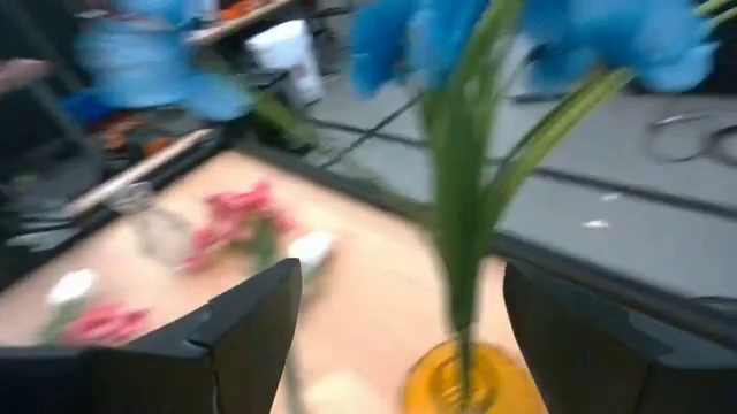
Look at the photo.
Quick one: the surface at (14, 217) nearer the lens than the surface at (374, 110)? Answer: yes
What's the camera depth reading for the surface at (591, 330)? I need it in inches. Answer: 2.8 in
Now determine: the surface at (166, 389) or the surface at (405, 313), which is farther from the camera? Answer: the surface at (405, 313)
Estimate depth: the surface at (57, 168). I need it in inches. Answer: 95.6 in
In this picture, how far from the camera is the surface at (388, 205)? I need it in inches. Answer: 17.0 in
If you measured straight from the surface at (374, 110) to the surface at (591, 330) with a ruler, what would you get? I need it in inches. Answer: 106.4 in
